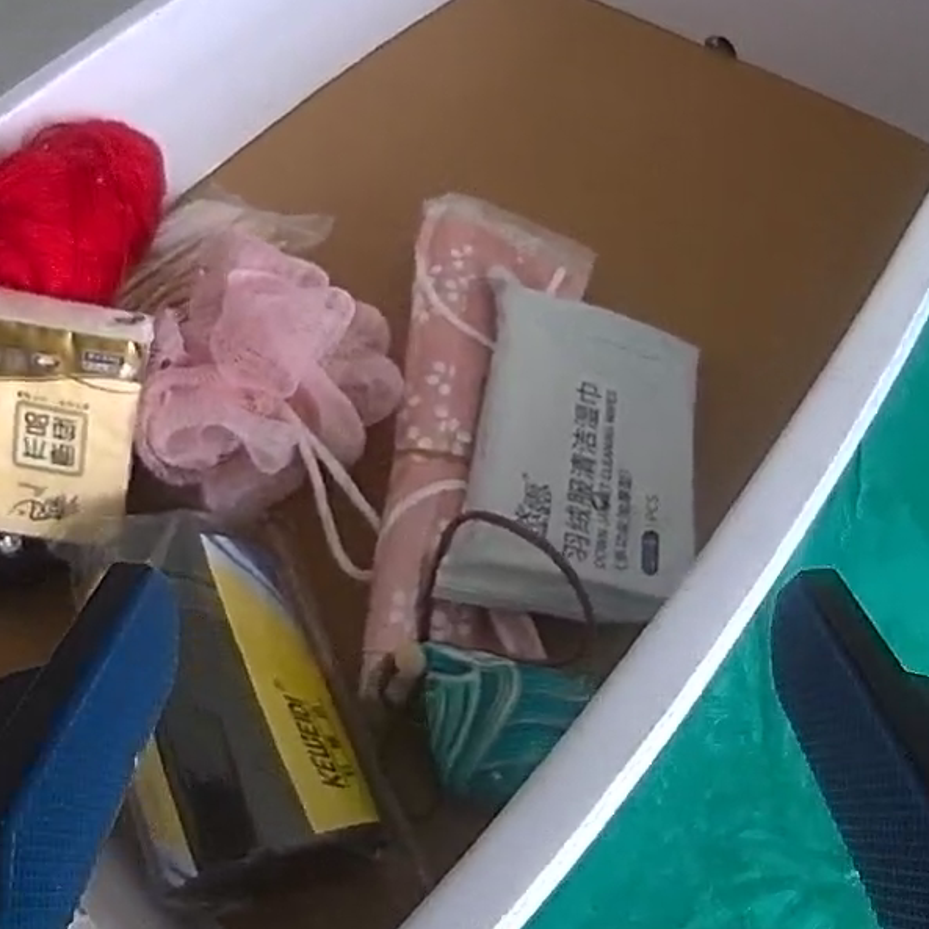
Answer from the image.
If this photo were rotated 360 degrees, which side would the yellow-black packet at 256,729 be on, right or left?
Left.
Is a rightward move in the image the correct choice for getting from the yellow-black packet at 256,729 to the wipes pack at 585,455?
Yes.
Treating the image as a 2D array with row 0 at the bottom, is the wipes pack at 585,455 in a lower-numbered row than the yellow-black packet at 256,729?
No.
